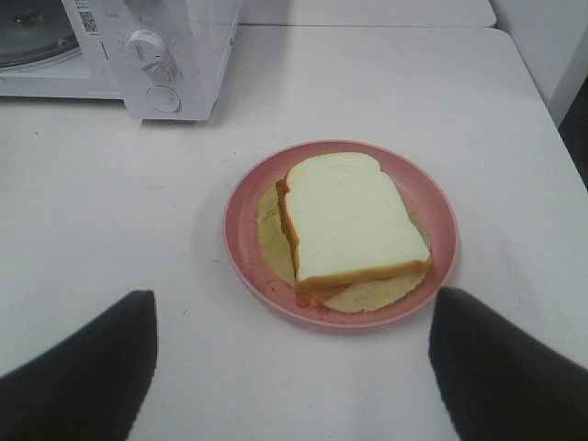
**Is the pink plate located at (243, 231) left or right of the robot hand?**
left

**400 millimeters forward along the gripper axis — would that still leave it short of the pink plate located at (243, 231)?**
No

